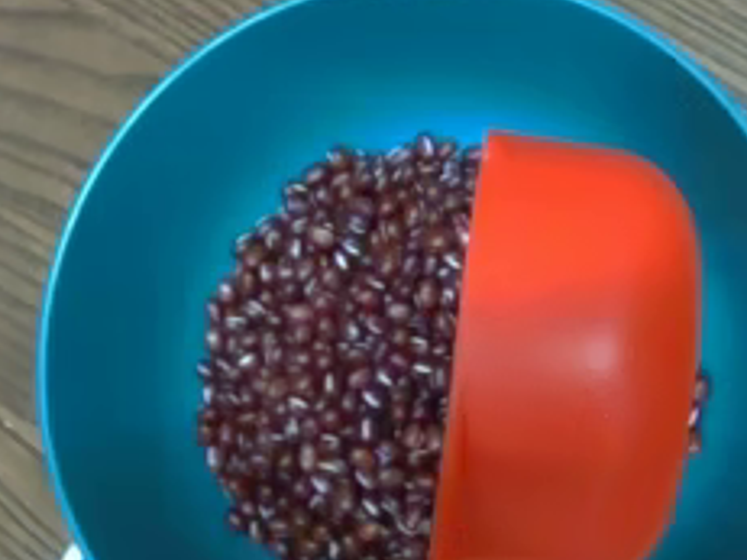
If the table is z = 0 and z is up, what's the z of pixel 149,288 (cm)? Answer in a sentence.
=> It's 7.0 centimetres up.
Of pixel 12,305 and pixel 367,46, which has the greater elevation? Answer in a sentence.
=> It's pixel 367,46.
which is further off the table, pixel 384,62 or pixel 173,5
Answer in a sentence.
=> Pixel 384,62 is higher.
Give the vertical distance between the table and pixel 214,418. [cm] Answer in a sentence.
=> Its height is 5.1 centimetres.
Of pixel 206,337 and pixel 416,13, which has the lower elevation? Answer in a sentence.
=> Pixel 206,337 is lower.
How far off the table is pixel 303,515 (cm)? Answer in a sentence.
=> Its height is 5.2 centimetres.
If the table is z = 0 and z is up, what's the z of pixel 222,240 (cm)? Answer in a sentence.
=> Its height is 5.4 centimetres.
